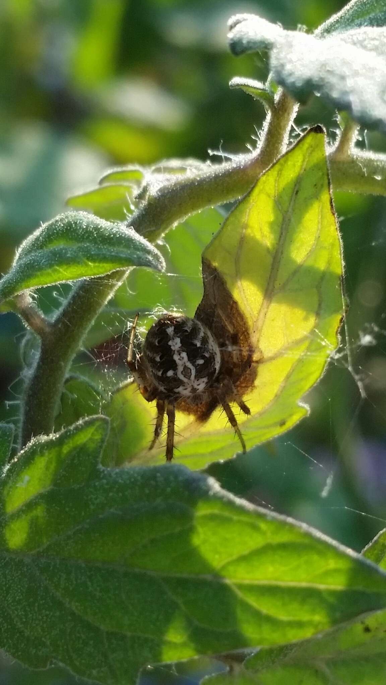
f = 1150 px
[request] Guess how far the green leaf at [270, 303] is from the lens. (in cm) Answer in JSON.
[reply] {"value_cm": 11.4}
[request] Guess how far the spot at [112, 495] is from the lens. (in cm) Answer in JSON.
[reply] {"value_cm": 10.2}
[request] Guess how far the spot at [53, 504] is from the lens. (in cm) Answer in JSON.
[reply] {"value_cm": 10.5}
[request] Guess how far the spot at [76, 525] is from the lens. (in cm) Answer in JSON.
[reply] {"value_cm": 10.3}
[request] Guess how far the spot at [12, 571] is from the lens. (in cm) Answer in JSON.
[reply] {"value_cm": 10.7}
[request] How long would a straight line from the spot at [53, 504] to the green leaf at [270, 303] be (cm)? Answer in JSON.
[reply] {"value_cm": 2.9}
